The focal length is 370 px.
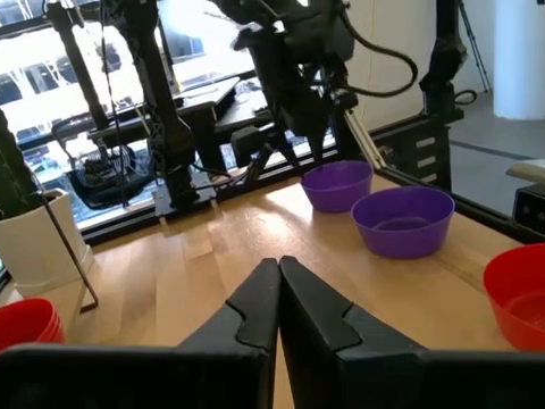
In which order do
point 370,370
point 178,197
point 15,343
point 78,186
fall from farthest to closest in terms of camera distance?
point 78,186 > point 178,197 > point 15,343 > point 370,370

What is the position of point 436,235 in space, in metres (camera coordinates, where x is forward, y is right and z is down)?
(0.441, 0.190, 0.036)

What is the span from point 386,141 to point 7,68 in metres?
3.335

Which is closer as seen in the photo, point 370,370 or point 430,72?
point 370,370

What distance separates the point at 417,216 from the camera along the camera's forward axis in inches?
20.29

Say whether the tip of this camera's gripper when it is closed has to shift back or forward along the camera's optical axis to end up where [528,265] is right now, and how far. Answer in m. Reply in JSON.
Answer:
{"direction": "forward", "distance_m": 0.249}

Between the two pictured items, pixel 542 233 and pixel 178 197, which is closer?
pixel 542 233

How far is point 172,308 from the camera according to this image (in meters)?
0.474

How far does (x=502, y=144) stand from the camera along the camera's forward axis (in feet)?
9.472

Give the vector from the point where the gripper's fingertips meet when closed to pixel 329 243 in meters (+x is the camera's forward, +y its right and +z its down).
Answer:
(0.423, 0.079, 0.036)

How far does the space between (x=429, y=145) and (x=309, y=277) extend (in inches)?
34.08

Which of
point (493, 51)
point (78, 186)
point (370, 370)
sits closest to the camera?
point (370, 370)

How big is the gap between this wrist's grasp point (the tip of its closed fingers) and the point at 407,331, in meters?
0.295

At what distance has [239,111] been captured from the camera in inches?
50.81

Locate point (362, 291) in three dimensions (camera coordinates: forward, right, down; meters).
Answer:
(0.422, 0.101, 0.098)

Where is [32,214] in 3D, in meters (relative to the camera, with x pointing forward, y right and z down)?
(0.514, -0.355, 0.014)

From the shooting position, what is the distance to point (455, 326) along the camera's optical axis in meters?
0.349

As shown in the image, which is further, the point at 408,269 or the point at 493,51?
the point at 493,51

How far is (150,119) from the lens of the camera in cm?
68.4

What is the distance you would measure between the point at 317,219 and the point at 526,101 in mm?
3304

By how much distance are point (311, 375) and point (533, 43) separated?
12.035 feet

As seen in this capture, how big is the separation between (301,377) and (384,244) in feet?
1.318

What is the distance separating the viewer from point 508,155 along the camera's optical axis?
269.5cm

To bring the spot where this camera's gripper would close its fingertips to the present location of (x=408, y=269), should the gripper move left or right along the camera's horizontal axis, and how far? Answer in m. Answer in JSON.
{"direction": "right", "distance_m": 0.156}

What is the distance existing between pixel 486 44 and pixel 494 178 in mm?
1678

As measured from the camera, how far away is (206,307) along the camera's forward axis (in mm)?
461

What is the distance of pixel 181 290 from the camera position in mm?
506
